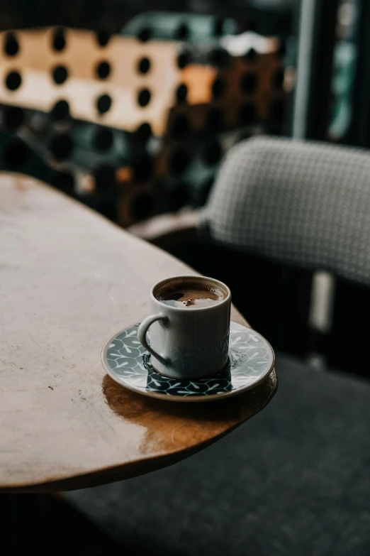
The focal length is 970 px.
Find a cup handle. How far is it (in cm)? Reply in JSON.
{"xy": [144, 335], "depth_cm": 70.1}
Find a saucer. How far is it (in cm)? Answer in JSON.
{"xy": [189, 390], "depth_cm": 69.2}
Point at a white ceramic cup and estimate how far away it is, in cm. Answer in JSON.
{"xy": [188, 332], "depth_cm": 69.8}
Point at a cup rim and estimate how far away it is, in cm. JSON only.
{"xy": [197, 308], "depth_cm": 69.9}
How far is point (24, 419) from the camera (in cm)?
66.9
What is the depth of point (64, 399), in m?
0.692
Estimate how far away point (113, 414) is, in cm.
67.9
